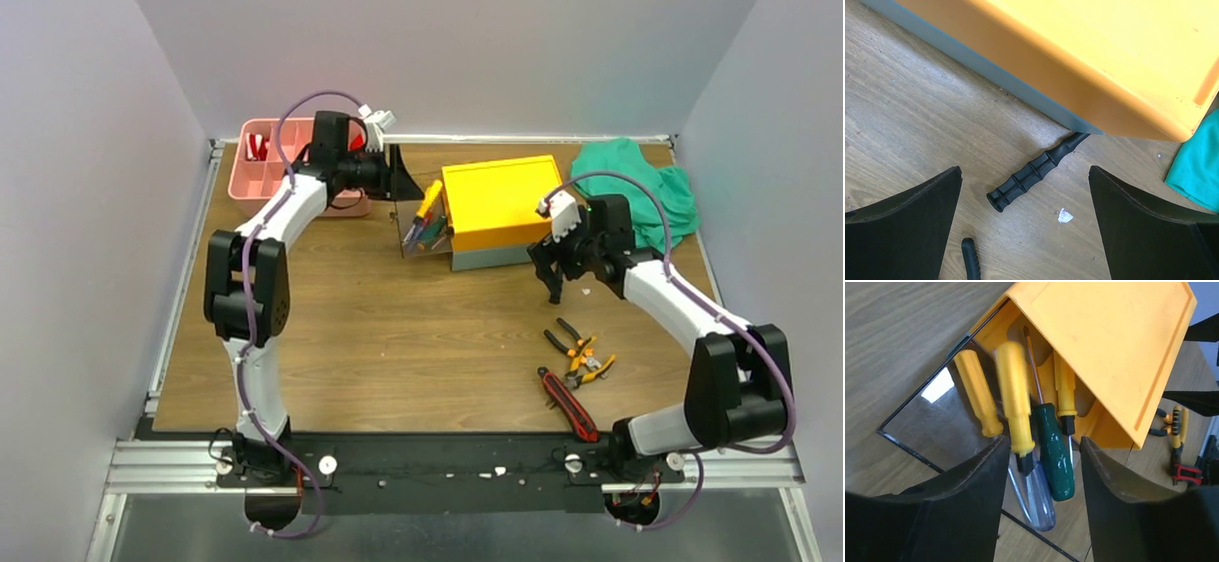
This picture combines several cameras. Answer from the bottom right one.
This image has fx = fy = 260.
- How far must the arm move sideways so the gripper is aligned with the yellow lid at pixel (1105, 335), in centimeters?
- Right by 4.8 cm
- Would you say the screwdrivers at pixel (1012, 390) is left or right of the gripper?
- Left
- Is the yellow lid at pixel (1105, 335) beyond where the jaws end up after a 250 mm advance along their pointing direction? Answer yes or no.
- No
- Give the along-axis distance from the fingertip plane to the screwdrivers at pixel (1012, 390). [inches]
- 1.8 in
